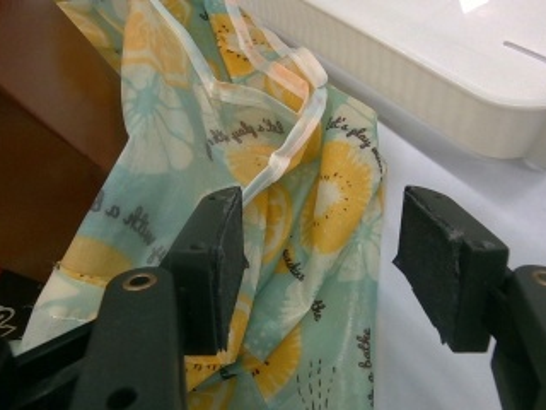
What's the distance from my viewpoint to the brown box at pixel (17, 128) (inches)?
The brown box at pixel (17, 128) sits about 3.2 in away.
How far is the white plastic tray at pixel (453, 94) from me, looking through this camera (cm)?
Depth: 14.6 cm.
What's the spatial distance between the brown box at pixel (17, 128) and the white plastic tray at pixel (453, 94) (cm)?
Approximately 14.5 cm.
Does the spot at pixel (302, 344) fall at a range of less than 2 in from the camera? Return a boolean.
false
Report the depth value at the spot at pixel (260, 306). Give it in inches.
Estimated at 5.5 in.
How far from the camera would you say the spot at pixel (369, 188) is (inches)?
The camera is 5.7 in from the spot at pixel (369, 188).
